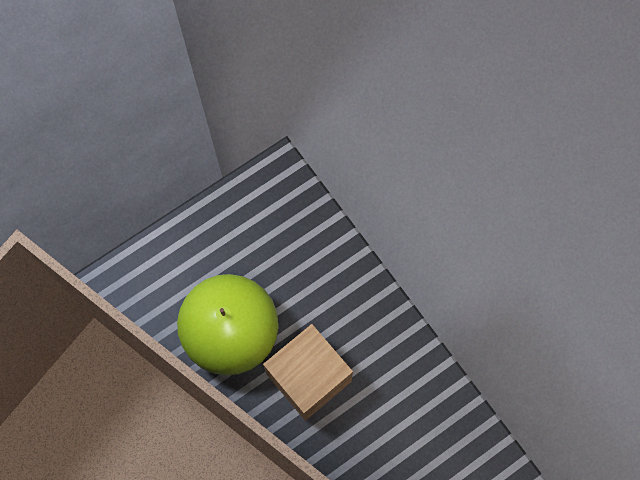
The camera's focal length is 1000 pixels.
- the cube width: 4.1cm.
